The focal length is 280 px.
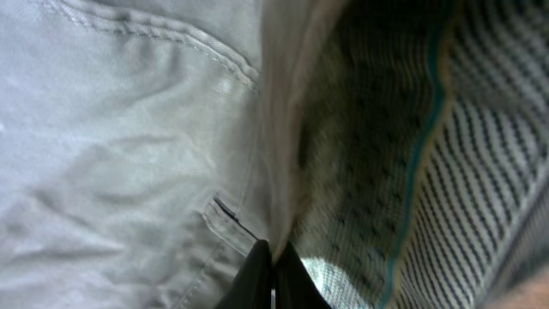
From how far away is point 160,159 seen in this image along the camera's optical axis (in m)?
0.128

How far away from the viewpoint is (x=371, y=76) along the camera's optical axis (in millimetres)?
102

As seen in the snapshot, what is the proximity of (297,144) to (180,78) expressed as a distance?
5.8cm

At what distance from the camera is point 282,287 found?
0.205 ft

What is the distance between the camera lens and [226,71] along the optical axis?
119mm

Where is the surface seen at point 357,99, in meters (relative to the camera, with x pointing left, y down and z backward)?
(-0.033, -0.021, -0.107)

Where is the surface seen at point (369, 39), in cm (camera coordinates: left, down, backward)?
(-3.4, -4.0, -9.7)

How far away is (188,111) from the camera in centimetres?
12.3

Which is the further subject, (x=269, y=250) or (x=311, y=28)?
(x=311, y=28)

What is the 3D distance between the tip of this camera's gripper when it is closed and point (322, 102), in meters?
0.062

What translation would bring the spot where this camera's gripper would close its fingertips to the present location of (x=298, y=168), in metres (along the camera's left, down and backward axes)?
(-0.011, -0.028, -0.024)

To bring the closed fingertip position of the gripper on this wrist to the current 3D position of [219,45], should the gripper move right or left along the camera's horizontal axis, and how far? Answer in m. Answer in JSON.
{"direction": "left", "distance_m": 0.022}

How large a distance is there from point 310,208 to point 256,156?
0.108 ft

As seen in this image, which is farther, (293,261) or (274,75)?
(274,75)

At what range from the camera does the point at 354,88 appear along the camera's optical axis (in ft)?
0.349

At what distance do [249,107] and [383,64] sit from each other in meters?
0.055

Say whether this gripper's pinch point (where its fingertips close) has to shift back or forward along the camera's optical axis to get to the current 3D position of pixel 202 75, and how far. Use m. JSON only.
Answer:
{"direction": "forward", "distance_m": 0.025}

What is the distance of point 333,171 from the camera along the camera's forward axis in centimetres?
11.7

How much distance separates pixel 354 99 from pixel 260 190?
0.055 meters

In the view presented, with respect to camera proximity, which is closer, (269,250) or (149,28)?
(269,250)

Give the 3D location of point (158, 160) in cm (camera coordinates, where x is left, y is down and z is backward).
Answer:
(5.2, 0.3, -12.8)

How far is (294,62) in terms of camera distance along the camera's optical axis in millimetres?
111

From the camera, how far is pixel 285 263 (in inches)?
2.86

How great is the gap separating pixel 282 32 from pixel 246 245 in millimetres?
93

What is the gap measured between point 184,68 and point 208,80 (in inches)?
0.44
